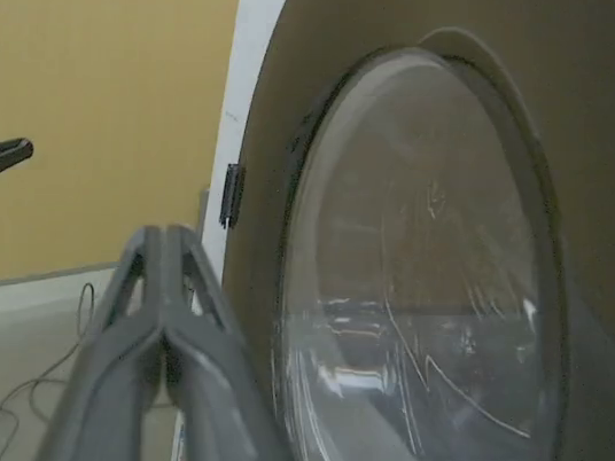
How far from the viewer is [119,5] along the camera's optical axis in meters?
1.047

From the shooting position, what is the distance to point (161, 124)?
3.983ft

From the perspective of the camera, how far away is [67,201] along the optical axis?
43.53 inches

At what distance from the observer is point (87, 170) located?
1.117 metres

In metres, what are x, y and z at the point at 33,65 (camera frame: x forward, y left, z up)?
(0.960, 0.501, 0.310)

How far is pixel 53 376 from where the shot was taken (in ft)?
3.115

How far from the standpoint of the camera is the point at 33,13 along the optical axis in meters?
0.929

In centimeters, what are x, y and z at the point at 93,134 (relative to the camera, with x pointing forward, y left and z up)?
(109.9, 43.4, 19.9)

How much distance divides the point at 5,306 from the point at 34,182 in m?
0.281

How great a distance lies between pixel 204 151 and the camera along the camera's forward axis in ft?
4.377

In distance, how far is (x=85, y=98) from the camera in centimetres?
105.8

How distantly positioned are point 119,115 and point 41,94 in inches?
7.11

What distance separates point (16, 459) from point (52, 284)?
1.540 feet

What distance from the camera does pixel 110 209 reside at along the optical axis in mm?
1194

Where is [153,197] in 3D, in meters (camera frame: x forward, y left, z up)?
(1.269, 0.351, 0.076)
